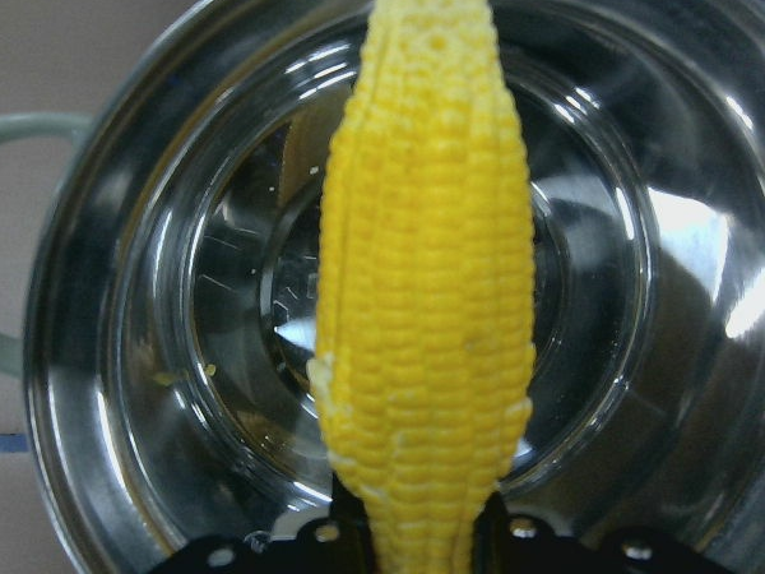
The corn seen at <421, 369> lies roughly 60 millimeters from the fingertips.
